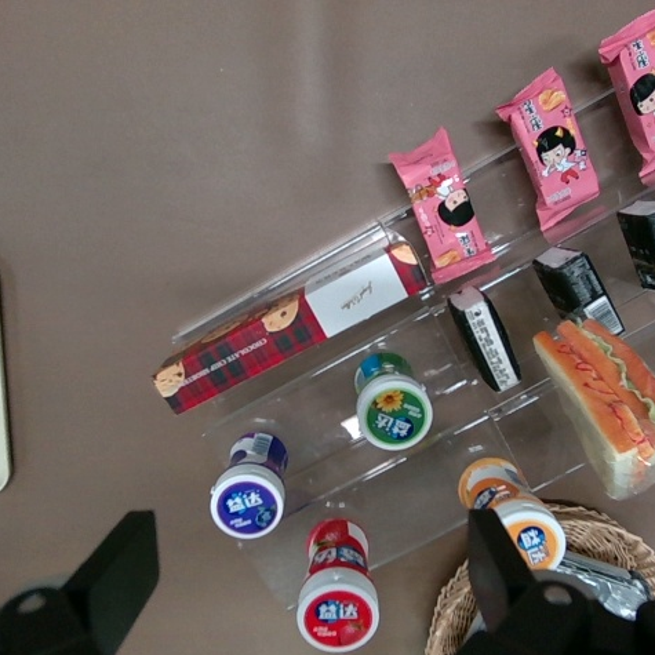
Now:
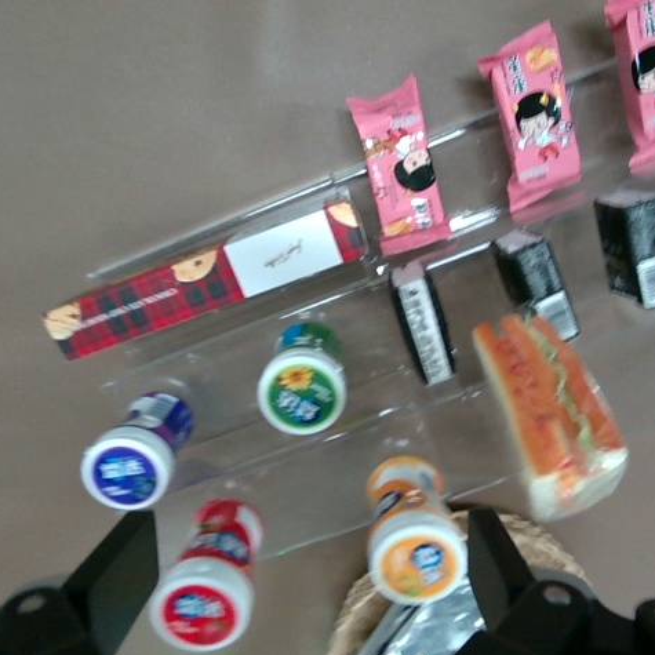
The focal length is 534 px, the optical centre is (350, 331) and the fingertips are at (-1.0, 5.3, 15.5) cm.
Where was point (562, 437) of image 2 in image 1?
[634, 417]
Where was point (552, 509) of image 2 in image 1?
[631, 484]
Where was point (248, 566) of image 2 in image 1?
[368, 573]
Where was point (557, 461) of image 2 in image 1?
[634, 438]
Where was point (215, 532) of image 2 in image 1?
[333, 547]
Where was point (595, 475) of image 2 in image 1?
out of view
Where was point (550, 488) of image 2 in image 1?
[631, 463]
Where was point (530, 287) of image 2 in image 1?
[576, 295]
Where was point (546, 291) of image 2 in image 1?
[591, 297]
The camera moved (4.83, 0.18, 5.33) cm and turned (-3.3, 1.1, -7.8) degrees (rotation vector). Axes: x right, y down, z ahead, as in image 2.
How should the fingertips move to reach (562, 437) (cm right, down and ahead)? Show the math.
In image 1: (634, 417)
Lens distortion: small
Corrected for the turn = (634, 417) rotated by (3.3, -1.1, 7.8) degrees = (606, 421)
Disparity in x = 606 - 562 = 44 px
Pixels from centre = 606 - 350 = 256 px
Depth = (focal length × move right - pixels from centre × move ahead) / disparity = (534 × 4.83 - 256 × 5.33) / 44 = (2579.22 - 1364.48) / 44 = 1214.74 / 44 = 27.6 cm
Right of the camera = (x - centre x) × depth / focal length = (562 - 350) × 27.6 / 534 = 11.0 cm
Down from the camera = (y - centre y) × depth / focal length = (437 - 331) × 27.6 / 534 = 5.5 cm
Offset = (right, down, depth) - fingertips = (11.0, 5.5, 27.6) - (-1.0, 5.3, 15.5) = (12.0, 0.2, 12.1) cm
Between the fingers? no
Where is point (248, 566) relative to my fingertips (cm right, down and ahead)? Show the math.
In image 1: (368, 573)
Lens distortion: small
Corrected for the turn = (368, 573) rotated by (3.3, -1.1, 7.8) degrees = (327, 536)
Disparity in x = 327 - 248 = 79 px
Pixels from centre = 327 - 350 = -23 px
Depth = (focal length × move right - pixels from centre × move ahead) / disparity = (534 × 4.83 - (-23) × 5.33) / 79 = (2579.22 - (-122.59)) / 79 = 2701.81 / 79 = 34.2 cm
Right of the camera ≈ -6.6 cm
Down from the camera ≈ 15.2 cm
Offset = (right, down, depth) - fingertips = (-6.6, 15.2, 34.2) - (-1.0, 5.3, 15.5) = (-5.6, 9.9, 18.7) cm
Between the fingers? no
